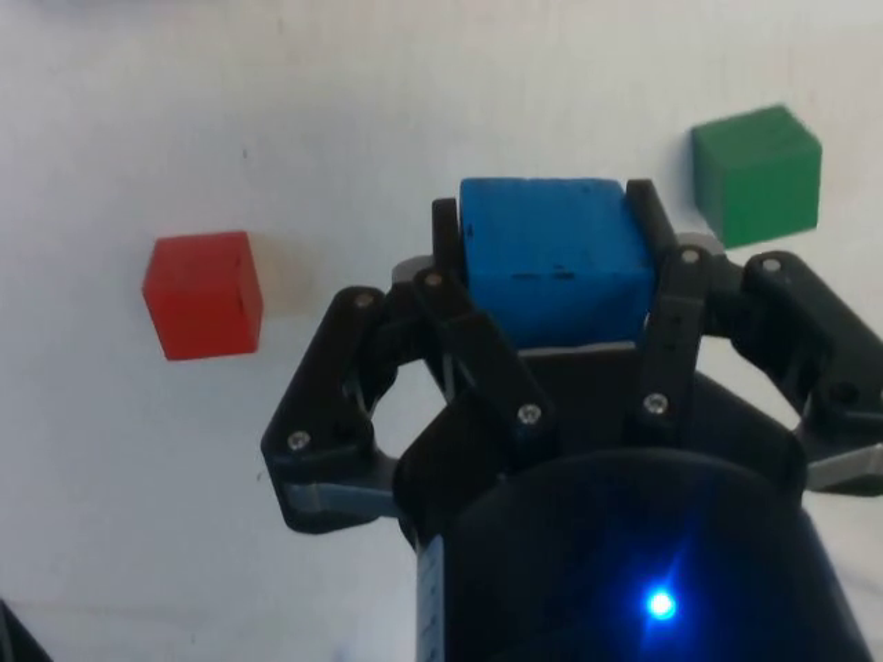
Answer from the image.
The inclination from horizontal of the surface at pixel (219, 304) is 5 degrees.
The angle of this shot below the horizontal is 52 degrees.
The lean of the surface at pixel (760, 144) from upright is 6 degrees.
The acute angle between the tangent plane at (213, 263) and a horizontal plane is 87 degrees.
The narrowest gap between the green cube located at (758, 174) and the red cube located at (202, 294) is 24.5 cm.
